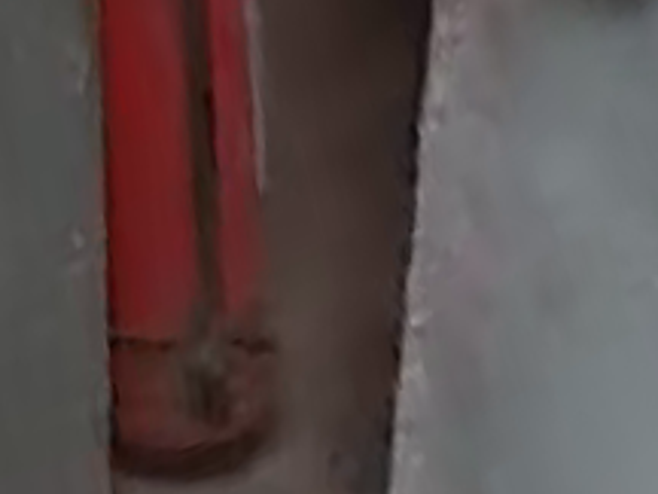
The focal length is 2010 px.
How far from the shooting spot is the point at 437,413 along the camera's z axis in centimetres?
84.3

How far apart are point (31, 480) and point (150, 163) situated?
0.336 m

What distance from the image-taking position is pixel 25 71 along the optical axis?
4.494ft

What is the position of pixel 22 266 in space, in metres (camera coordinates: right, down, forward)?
(-0.236, 0.016, 1.541)

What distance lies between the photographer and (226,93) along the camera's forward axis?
58.24 inches

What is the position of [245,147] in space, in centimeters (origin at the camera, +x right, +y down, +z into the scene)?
(-6.5, -7.7, 156.2)

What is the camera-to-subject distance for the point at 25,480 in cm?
175.7

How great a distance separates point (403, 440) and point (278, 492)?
87.9 centimetres

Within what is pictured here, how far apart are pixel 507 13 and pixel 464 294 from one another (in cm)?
12.7

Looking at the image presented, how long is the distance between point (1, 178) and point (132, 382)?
0.826ft

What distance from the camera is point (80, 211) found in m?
1.512

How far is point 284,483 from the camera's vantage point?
68.08 inches

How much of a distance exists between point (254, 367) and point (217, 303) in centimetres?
8.3

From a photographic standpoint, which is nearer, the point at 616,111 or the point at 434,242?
the point at 616,111

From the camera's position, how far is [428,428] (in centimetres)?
85.4

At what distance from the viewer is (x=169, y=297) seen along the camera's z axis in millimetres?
1583

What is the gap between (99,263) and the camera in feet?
5.183

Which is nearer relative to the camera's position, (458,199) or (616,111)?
(616,111)

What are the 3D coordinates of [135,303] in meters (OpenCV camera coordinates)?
(-0.155, 0.045, 1.609)

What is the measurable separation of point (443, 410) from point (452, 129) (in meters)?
0.137

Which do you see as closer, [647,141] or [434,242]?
[647,141]
